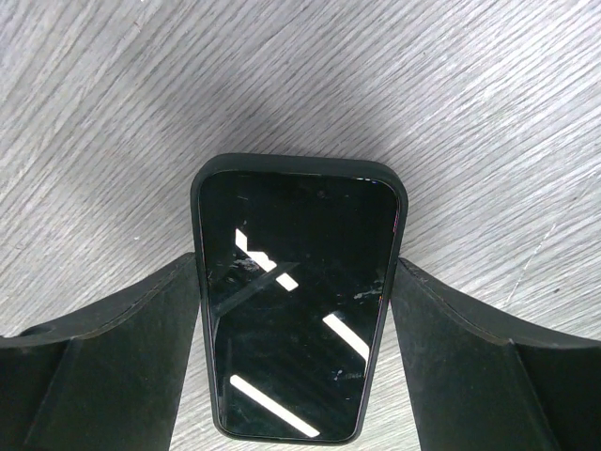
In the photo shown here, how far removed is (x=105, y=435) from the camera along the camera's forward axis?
0.080m

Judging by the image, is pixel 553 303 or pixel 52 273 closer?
pixel 553 303

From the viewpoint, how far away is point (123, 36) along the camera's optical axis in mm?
124

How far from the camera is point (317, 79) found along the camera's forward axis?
123 mm

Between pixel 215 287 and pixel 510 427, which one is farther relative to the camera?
pixel 215 287

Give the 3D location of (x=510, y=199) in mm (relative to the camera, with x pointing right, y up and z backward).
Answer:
(76, 9, -134)

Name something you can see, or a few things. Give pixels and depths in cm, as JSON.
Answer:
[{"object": "black phone", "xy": [296, 300], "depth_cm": 14.5}]

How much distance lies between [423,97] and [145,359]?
117mm

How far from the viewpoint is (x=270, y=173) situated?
123 mm

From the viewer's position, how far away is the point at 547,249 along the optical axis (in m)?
0.141

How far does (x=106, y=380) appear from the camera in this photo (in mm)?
79

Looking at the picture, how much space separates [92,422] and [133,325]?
0.075ft

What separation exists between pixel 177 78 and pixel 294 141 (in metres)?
0.046

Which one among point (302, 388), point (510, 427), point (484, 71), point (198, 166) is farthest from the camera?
point (302, 388)

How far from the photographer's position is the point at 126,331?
8.8 cm

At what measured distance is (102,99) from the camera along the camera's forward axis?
134 millimetres

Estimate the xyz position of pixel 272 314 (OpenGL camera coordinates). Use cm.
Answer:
(-1.2, -3.6, -14.9)

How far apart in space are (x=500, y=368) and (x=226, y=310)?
0.344 feet
